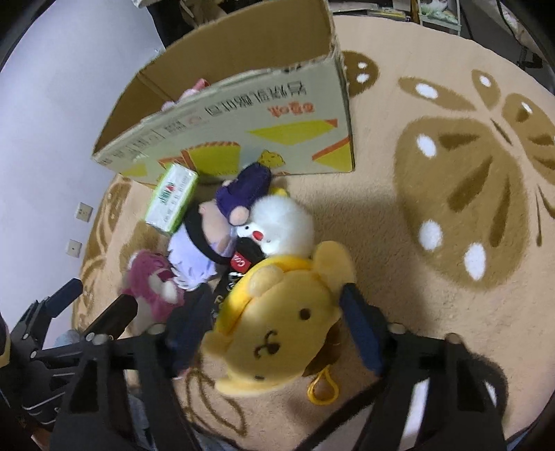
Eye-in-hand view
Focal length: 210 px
Is point <327, 343> less than 9 cm away from where the picture was taken? (Y/N)
N
Estimate depth: point <170, 291>. A rough figure will do.
About 15 cm
Which object, point <408, 340> or point <263, 188>, has more distance to the camera?
Point <263, 188>
Length of the straight line joining point <152, 224> and point <146, 207>? A rough figure will do.
About 14 cm
camera to point <94, 231> distance pls
A rough figure will do.
About 34 cm
Distance of point <152, 224> from the lens? A rough figure will do.
About 14 cm
Please report the distance between the lens and point <146, 207>. A rough figure will do.
About 26 cm
